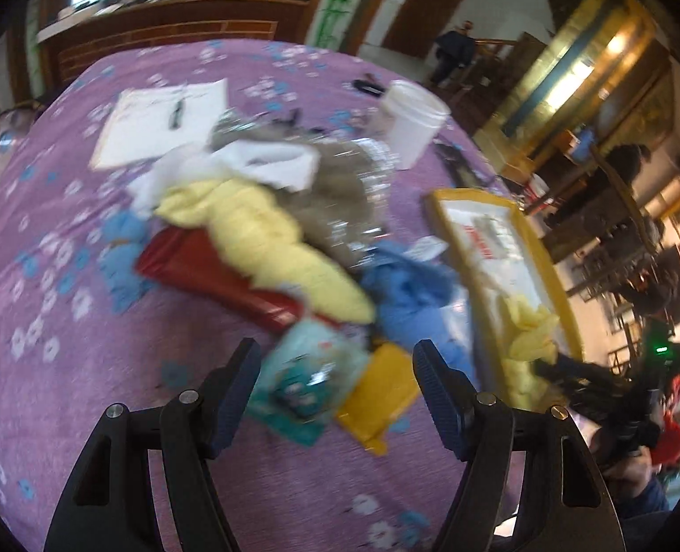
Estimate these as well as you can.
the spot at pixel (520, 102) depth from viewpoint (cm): 145.2
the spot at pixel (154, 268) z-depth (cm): 17.3
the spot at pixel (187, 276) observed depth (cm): 17.5
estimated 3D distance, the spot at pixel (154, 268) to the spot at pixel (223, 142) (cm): 11.4
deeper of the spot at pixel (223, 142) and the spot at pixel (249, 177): spot at pixel (223, 142)
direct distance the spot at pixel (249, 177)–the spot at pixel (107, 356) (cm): 17.3
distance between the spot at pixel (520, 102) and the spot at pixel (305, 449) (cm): 241.9
